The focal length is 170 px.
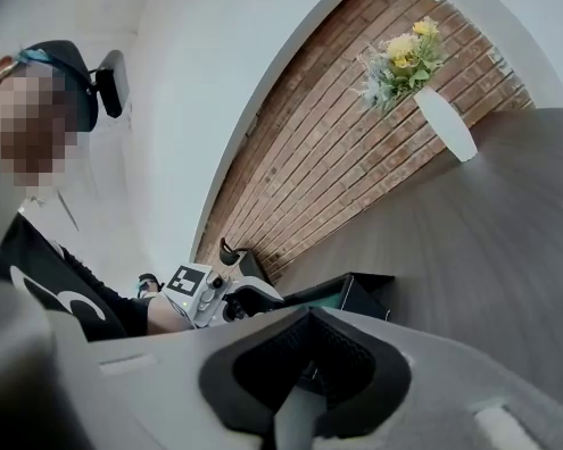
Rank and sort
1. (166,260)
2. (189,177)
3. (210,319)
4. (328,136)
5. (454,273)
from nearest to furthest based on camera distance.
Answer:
(454,273) < (210,319) < (328,136) < (189,177) < (166,260)

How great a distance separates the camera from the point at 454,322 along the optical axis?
103 mm

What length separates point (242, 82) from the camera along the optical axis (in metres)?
0.579

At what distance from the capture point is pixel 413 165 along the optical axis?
0.494 m

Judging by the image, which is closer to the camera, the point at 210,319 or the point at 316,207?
the point at 210,319

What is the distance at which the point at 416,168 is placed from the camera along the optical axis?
49.2 cm

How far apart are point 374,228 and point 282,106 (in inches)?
25.13

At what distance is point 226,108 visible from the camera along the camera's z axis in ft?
2.221

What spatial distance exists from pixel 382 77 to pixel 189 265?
563 millimetres

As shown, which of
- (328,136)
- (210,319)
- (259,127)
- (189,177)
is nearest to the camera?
(210,319)

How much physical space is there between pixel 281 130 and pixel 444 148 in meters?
0.665

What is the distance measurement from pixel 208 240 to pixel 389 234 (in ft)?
5.132

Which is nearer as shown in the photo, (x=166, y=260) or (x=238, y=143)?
(x=238, y=143)

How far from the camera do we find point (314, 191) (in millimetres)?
781

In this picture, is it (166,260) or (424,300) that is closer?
(424,300)

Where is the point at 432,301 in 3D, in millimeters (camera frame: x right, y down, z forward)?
(175, 92, 144)

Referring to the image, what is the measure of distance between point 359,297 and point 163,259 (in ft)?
10.550

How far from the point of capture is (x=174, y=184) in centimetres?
122.3

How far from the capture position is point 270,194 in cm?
94.1

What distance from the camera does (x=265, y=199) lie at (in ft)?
3.192

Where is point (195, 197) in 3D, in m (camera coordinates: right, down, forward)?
(-0.592, -0.188, 1.134)

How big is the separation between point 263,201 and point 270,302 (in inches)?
30.29

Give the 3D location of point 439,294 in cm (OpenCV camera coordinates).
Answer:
(18.3, 8.4, 14.1)
